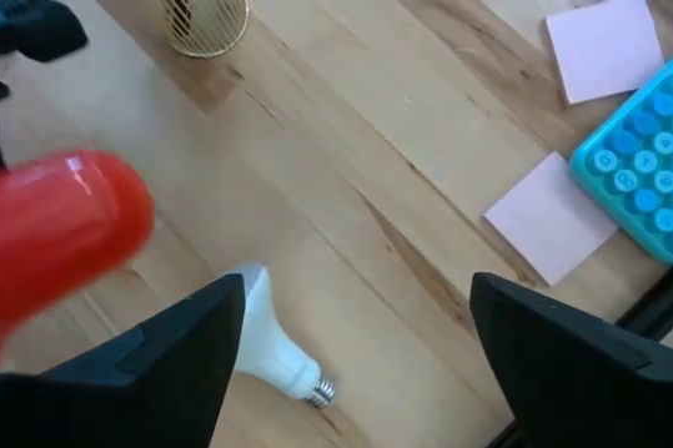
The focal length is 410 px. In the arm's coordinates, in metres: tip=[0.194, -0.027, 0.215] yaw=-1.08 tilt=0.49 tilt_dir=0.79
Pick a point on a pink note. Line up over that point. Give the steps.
Pink note: pixel (547, 217)
Spot straight below the gripper: (389, 276)
Gap right in the image ~ 0.123 m
Gap up in the image ~ 0.045 m
Image right, in the arm's axes = (cos(yaw), sin(yaw)) = (cos(-1.08), sin(-1.08)) = (0.471, -0.882)
Image up, in the arm's axes = (-sin(yaw), cos(yaw)) = (0.882, 0.471)
Move = gap right * image right + gap up * image up = 0.123 * (0.471, -0.882) + 0.045 * (0.882, 0.471) = (0.098, -0.087) m
Goal = tip + move = (0.194, -0.027) + (0.098, -0.087) = (0.292, -0.114) m
Distance to move = sqrt(0.098**2 + (-0.087)**2) = 0.131 m
Already lined up (within 0.02 m)? 0.131 >= 0.02, so no
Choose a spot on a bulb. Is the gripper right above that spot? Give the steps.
Bulb: pixel (272, 357)
Spot straight below the gripper: (389, 276)
Gap right in the image ~ -0.080 m
Gap up in the image ~ -0.056 m
Image right, in the arm's axes = (cos(yaw), sin(yaw)) = (cos(-1.08), sin(-1.08)) = (0.471, -0.882)
Image up, in the arm's axes = (-sin(yaw), cos(yaw)) = (0.882, 0.471)
Move = gap right * image right + gap up * image up = -0.080 * (0.471, -0.882) + (-0.056) * (0.882, 0.471) = (-0.087, 0.044) m
Goal = tip + move = (0.194, -0.027) + (-0.087, 0.044) = (0.107, 0.017) m
Distance to move = sqrt((-0.087)**2 + 0.044**2) = 0.097 m
Lined up (within 0.02 m)? 0.097 >= 0.02, so no
